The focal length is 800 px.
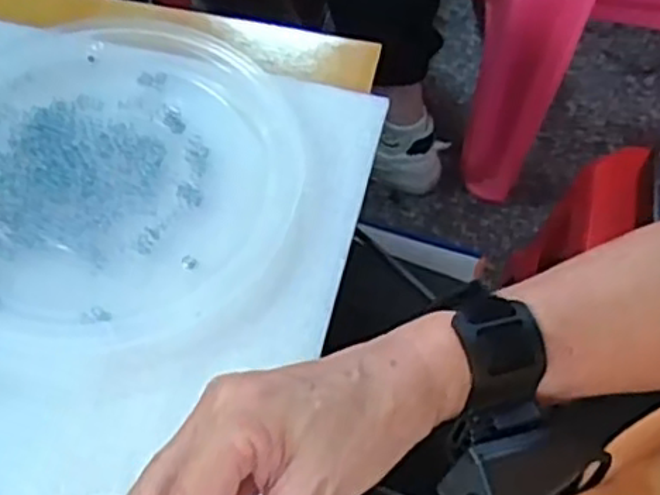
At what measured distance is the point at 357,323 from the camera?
47.2 cm

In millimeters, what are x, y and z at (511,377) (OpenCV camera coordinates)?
(78, 56, 346)

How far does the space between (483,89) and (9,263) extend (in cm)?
71.1

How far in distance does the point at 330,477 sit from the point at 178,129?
0.29 m

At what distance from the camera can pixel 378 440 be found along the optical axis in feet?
1.03

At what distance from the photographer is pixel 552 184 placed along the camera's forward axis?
43.87 inches

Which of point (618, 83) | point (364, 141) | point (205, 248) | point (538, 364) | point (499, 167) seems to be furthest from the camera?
point (618, 83)

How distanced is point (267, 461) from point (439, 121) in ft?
2.84

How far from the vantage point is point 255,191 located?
50.6 cm

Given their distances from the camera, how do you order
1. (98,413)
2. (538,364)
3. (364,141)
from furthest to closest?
(364,141) > (98,413) > (538,364)

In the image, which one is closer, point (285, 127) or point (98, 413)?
point (98, 413)

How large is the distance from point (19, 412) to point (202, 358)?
0.327ft

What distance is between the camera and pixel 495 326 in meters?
0.35

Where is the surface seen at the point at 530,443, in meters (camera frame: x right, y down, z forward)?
(0.088, 0.086, 0.353)

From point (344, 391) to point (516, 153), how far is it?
0.81 m

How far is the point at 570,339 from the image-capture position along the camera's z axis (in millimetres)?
357

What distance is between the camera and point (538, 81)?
98.0cm

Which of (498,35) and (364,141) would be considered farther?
(498,35)

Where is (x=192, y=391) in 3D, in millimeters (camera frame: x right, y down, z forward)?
(-75, 78, 433)

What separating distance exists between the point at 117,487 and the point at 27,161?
0.709 ft

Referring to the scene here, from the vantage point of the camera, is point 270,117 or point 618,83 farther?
point 618,83

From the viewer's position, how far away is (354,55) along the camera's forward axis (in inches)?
22.91

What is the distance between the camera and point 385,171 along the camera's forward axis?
1.08 m
